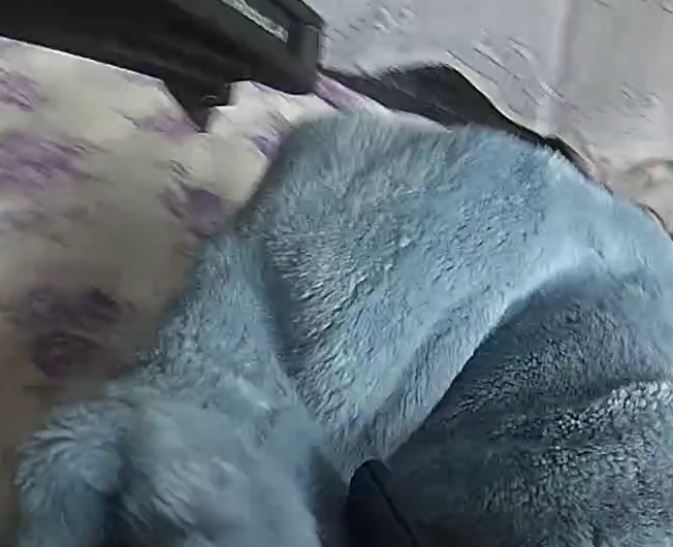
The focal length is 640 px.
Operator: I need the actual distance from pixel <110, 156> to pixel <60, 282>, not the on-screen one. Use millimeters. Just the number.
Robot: 103
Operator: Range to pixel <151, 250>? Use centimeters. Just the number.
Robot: 25.4
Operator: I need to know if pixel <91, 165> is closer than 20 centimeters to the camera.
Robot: no
